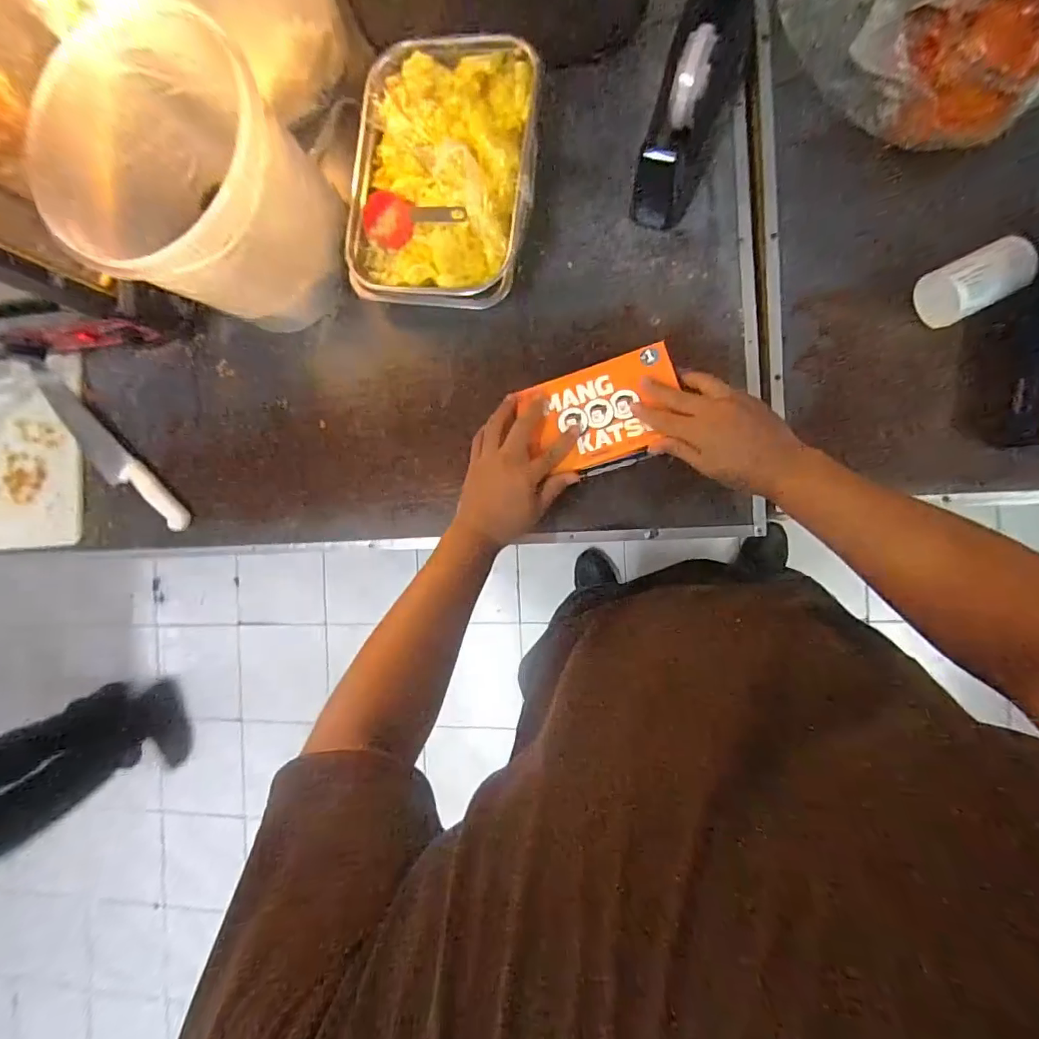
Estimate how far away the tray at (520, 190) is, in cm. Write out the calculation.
Edges: (456, 36), (431, 308)
Real size parallel to the image plane ≈ 32.2 cm
Apparent size = √((456 − 431)² + (308 − 36)²) = 273 px
Focal length ≈ 510 px
Depth = focal length × real size ÷ apparent size = 510 × 32.2 ÷ 273 = 60.2 cm
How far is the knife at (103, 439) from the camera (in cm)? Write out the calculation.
Edges: (26, 363), (186, 530)
Real size parallel to the image plane ≈ 32.7 cm
Apparent size = √((186 − 26)² + (530 − 363)²) = 231 px
Depth = focal length × real size ÷ apparent size = 510 × 32.7 ÷ 231 = 72.2 cm
